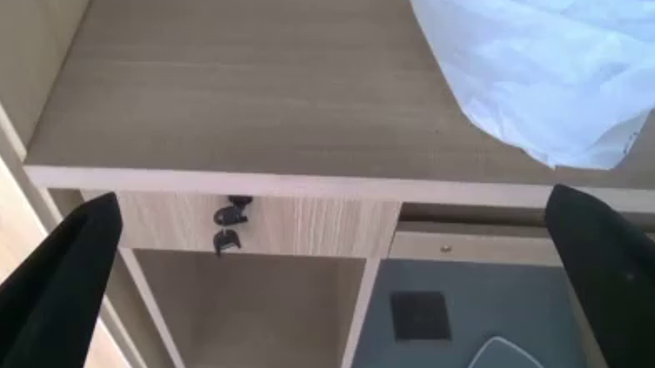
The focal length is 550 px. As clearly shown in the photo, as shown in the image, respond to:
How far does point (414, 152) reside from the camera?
47.7cm

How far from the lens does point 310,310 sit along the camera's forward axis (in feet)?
3.25

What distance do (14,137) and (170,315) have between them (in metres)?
0.41

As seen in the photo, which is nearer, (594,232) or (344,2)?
(594,232)

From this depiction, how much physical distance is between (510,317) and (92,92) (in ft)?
3.19

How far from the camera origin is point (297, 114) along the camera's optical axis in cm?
49.5

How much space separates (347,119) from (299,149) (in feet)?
0.19

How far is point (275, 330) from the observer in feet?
3.15

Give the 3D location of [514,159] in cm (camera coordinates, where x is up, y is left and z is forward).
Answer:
(1.9, -15.5, 48.1)

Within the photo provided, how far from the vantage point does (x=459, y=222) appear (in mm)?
554

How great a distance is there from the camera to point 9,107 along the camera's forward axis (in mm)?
418

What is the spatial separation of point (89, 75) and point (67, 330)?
46.2 cm

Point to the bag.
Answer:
[580, 37]

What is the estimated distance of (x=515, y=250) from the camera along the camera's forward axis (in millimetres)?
568

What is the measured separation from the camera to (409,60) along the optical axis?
0.55 m

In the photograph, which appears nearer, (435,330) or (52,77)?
(52,77)

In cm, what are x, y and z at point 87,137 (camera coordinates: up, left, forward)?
(3.9, 20.3, 45.9)

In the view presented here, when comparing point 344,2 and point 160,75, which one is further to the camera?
point 344,2
